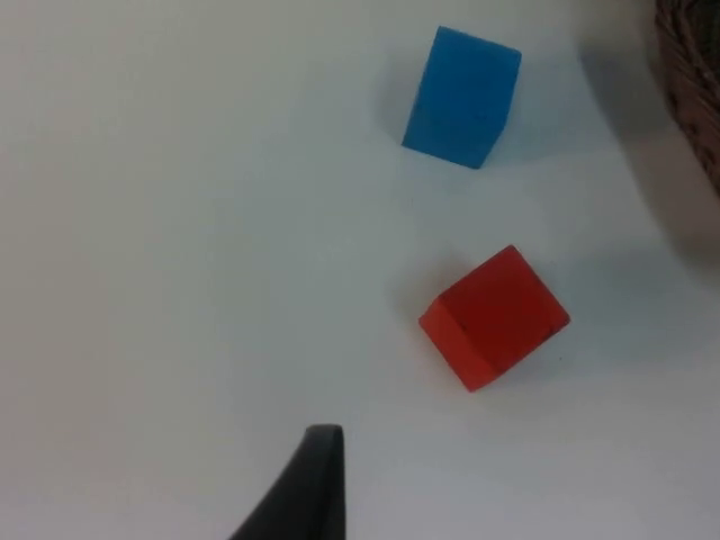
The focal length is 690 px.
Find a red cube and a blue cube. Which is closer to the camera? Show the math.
Red cube: at (498, 314), depth ≈ 33.3 cm
Blue cube: at (461, 109), depth ≈ 37.1 cm
Comparison: 33.3 < 37.1
Closer: red cube
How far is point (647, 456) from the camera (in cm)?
37.1
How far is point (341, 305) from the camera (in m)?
0.379
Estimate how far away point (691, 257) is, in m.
0.412
